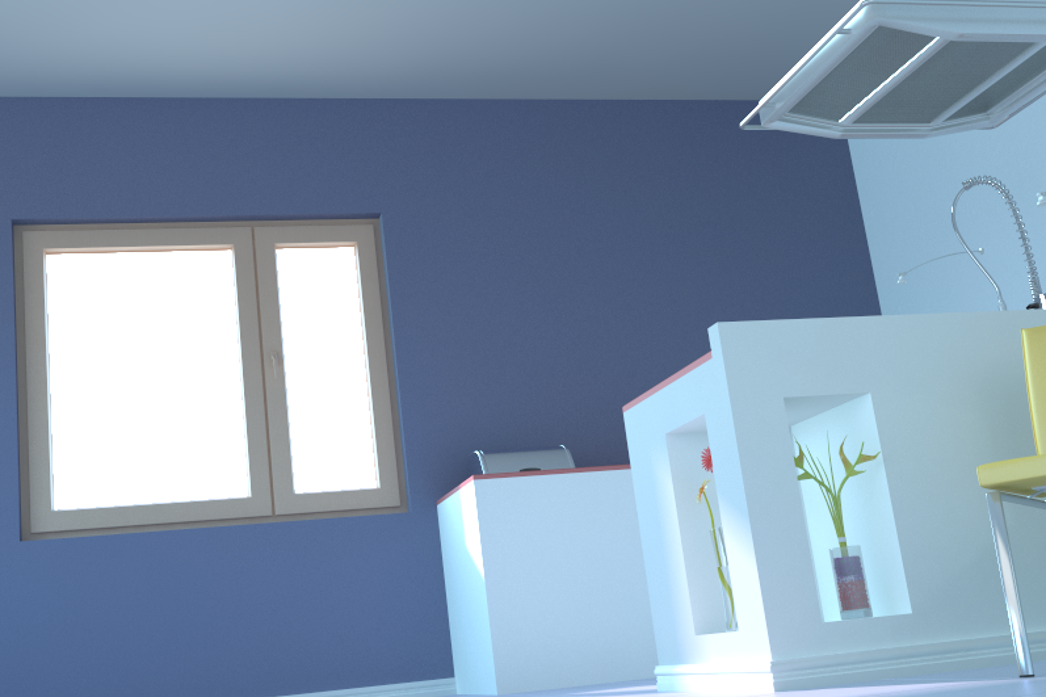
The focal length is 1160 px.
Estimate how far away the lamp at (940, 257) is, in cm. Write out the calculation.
Opposite edges: (897, 279), (983, 247)
Actual size ≈ 35.7 cm
Size in pixels = √((983 − 897)² + (279 − 247)²) = 92 px
Depth = focal length × actual size / size in pixels = 1160 × 35.7 / 92 = 450.1 cm
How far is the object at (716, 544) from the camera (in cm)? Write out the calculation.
Opposite edges: (702, 481), (733, 630)
Actual size ≈ 36.1 cm
Size in pixels = √((733 − 702)² + (630 − 481)²) = 152 px
Depth = focal length × actual size / size in pixels = 1160 × 36.1 / 152 = 275.5 cm
